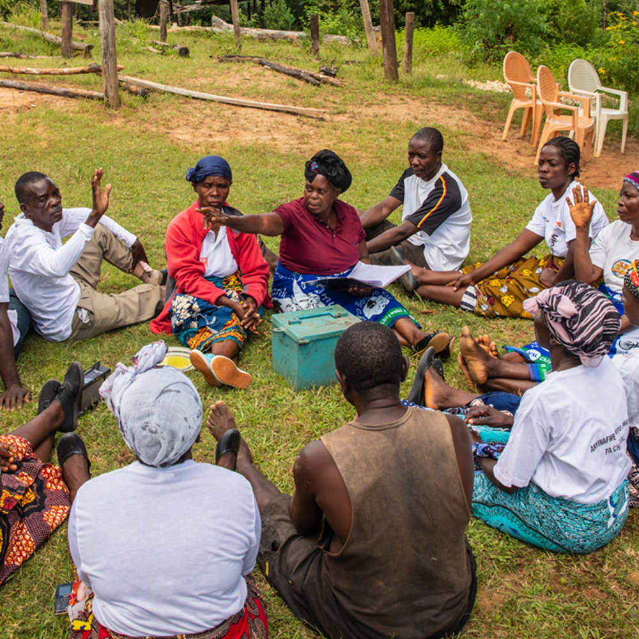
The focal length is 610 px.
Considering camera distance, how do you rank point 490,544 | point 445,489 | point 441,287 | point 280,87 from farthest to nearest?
point 280,87 → point 441,287 → point 490,544 → point 445,489

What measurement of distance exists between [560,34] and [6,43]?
56.7ft

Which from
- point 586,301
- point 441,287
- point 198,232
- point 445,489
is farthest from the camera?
point 441,287

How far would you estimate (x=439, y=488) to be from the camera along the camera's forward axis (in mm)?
1979

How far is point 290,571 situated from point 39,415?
1.77 metres

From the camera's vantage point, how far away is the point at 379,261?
5.99 meters

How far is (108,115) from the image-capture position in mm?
10719

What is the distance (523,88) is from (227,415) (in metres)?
10.3

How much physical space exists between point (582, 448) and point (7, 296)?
3427mm

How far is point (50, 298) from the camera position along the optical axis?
4.44 m

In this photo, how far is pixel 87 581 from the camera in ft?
6.20

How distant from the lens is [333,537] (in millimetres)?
2215

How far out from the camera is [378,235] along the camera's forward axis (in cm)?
593

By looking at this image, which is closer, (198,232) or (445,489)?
(445,489)

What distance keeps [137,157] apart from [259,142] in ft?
7.22

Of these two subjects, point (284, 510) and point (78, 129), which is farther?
point (78, 129)

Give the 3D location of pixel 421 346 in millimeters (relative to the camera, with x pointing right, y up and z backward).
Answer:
(746, -194, -4445)

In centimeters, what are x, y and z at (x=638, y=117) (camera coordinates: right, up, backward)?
(611, 386, -1162)

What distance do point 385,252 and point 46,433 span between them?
3567mm

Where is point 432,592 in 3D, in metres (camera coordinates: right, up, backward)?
(0.40, -0.95, -2.12)

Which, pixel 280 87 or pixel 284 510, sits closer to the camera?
pixel 284 510

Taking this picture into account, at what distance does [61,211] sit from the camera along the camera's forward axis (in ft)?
14.3

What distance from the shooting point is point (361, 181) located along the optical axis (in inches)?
351
